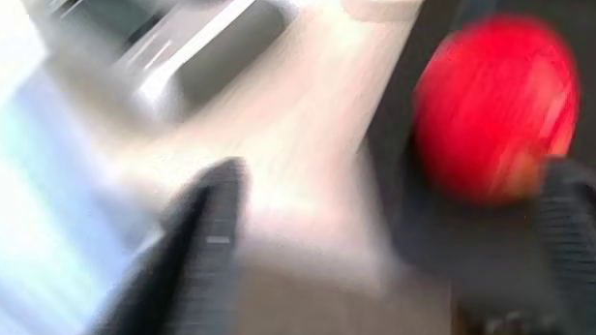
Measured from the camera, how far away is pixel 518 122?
0.311m

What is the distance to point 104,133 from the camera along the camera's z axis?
1.487 feet

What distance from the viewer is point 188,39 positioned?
0.427m

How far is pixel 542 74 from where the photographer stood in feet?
1.040

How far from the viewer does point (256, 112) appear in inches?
17.45

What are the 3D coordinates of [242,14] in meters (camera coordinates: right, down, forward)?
(-0.037, -0.105, 0.436)

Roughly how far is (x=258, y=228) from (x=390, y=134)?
0.318ft

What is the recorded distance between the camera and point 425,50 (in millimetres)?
408

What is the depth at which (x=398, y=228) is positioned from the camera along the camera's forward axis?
0.341 m

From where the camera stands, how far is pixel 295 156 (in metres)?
0.409

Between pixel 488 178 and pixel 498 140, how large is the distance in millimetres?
21

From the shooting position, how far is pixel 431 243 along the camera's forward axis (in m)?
0.332

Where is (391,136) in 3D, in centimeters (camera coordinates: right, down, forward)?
(5.6, -1.9, 37.1)

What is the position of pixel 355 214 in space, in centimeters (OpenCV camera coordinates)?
(3.4, 2.8, 36.9)
